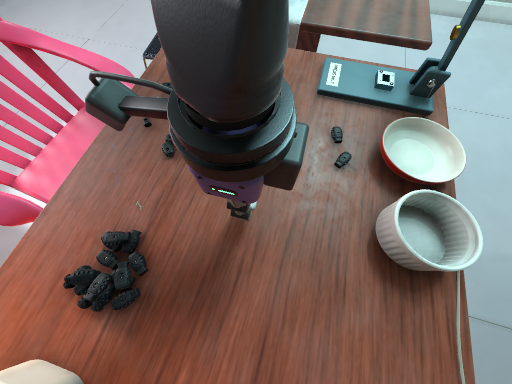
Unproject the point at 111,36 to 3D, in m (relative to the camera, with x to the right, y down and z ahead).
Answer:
(-0.967, -1.040, 1.358)

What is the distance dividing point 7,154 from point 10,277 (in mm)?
551

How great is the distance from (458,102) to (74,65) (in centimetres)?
222.9

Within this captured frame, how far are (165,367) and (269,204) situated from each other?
0.697 ft

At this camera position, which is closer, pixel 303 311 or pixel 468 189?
pixel 303 311

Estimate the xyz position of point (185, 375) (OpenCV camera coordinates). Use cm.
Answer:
(-7.3, 18.9, 20.9)

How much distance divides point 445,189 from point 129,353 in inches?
17.56

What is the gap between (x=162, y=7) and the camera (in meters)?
0.067

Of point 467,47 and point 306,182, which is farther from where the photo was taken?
point 467,47

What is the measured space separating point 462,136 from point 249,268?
1331mm

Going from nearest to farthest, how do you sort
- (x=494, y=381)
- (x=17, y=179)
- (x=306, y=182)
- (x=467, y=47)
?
(x=306, y=182) < (x=17, y=179) < (x=494, y=381) < (x=467, y=47)

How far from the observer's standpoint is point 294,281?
0.796 ft

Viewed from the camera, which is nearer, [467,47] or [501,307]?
[501,307]

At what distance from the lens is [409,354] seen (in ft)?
0.702

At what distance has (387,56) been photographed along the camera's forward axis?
124.9cm

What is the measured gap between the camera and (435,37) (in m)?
1.316

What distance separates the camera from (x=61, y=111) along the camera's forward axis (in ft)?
2.135

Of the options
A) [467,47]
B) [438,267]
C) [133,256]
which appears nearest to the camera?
[438,267]

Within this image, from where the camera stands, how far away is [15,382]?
0.177 meters

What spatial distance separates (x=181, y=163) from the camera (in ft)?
1.014

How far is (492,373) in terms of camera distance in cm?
64.3

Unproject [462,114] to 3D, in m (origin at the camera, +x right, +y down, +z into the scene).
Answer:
(1.079, -0.405, 1.061)

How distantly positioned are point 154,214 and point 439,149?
1.381 ft
